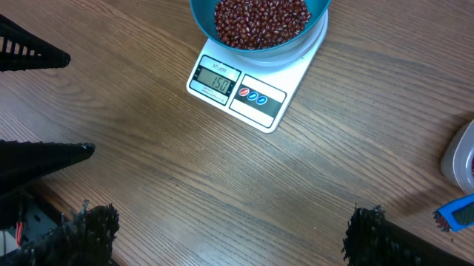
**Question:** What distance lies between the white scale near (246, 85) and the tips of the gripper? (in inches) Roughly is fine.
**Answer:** 11

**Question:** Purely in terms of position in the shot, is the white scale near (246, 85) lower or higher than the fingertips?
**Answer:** higher

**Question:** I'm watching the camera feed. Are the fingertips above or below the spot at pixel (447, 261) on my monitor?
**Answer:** above

